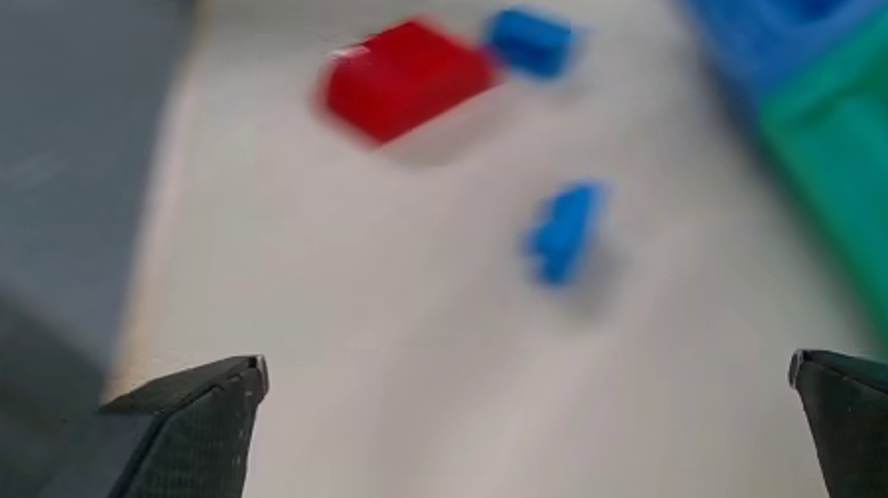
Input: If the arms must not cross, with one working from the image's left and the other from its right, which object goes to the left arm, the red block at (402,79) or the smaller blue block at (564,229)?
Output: The red block
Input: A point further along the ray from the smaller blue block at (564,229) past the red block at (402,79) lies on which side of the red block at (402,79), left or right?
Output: Left
